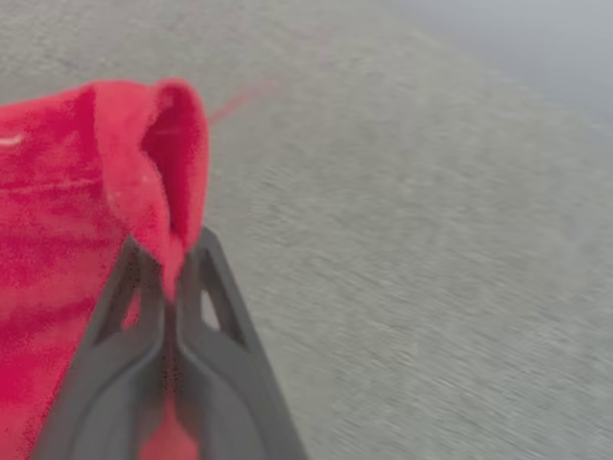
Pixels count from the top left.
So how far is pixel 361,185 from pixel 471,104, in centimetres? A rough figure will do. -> Approx. 6 centimeters
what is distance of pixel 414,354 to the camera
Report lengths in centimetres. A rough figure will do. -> Approx. 23 centimeters
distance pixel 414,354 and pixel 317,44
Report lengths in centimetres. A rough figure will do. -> Approx. 11 centimeters
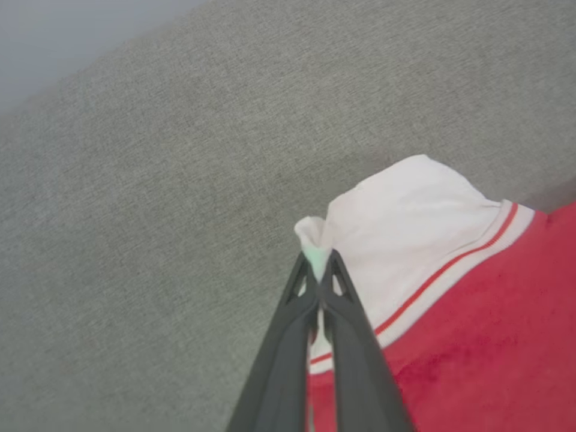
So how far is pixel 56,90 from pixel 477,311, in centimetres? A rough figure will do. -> Approx. 33 centimeters
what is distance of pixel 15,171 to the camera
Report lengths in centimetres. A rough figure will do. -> Approx. 23 centimeters
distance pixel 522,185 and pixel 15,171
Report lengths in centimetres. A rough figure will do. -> Approx. 36 centimeters
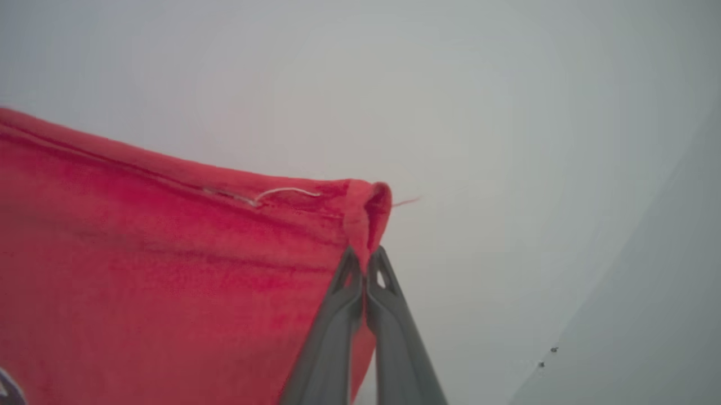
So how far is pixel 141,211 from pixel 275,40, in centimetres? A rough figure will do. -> Approx. 27 centimeters
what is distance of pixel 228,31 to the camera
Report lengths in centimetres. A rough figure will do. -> Approx. 33 centimeters
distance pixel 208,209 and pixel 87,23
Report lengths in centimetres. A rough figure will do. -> Approx. 34 centimeters
